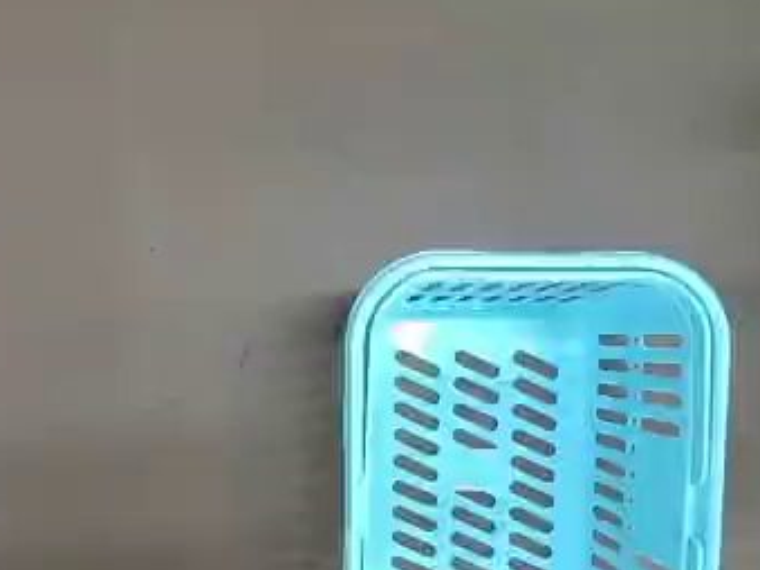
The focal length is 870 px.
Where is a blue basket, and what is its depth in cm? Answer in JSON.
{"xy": [534, 398], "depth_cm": 60.5}
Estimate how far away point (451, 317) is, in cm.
59.8
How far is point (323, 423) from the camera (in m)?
0.613
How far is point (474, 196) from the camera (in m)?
0.599
